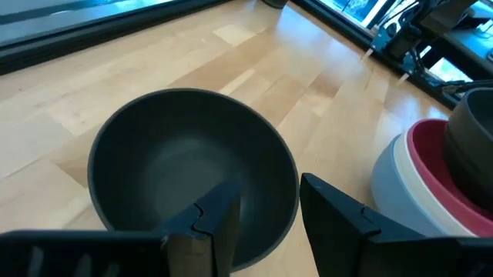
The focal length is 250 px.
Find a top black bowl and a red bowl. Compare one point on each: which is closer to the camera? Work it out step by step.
Top black bowl: at (467, 151), depth: about 21.4 cm
Red bowl: at (427, 131), depth: about 30.1 cm
Comparison: 21.4 < 30.1
Answer: top black bowl
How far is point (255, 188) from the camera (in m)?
0.238
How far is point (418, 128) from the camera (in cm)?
29.2
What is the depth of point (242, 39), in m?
0.457
